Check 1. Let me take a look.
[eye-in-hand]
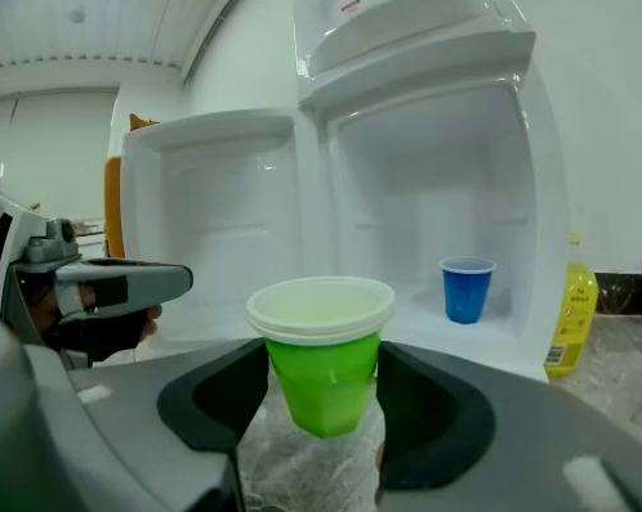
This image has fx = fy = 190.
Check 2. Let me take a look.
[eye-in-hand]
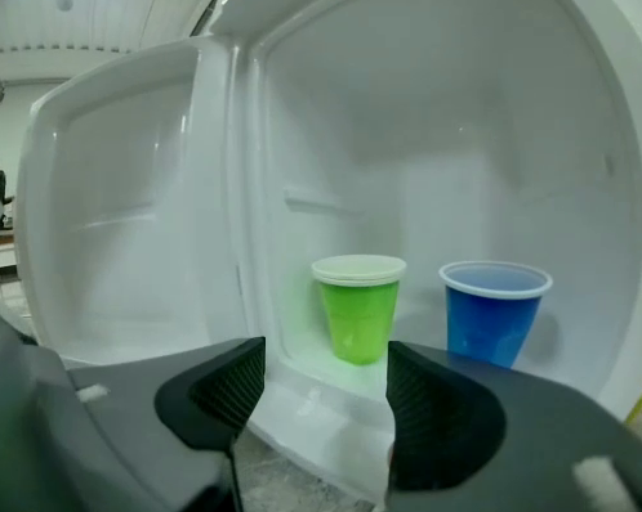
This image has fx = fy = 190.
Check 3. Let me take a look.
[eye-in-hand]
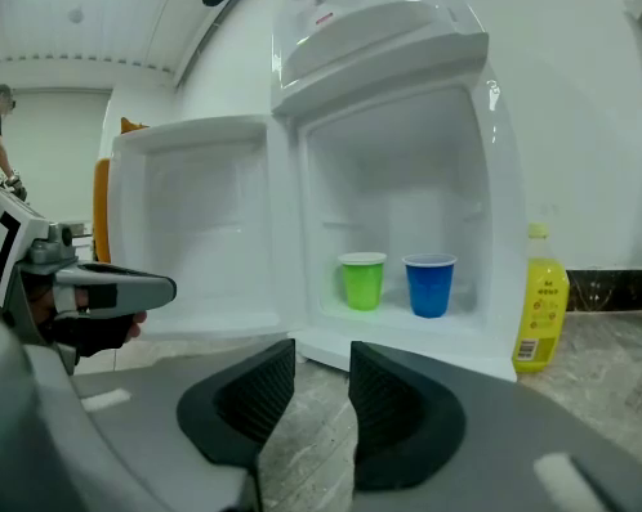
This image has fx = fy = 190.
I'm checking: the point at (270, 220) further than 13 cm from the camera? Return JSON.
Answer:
{"estimate": true}
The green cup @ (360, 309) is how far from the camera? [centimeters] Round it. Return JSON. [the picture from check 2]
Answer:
{"estimate_cm": 12}
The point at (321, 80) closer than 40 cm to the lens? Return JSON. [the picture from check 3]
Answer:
{"estimate": true}
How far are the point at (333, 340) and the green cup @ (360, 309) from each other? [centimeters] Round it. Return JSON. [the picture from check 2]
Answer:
{"estimate_cm": 5}
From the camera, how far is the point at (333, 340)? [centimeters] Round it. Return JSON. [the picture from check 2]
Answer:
{"estimate_cm": 15}
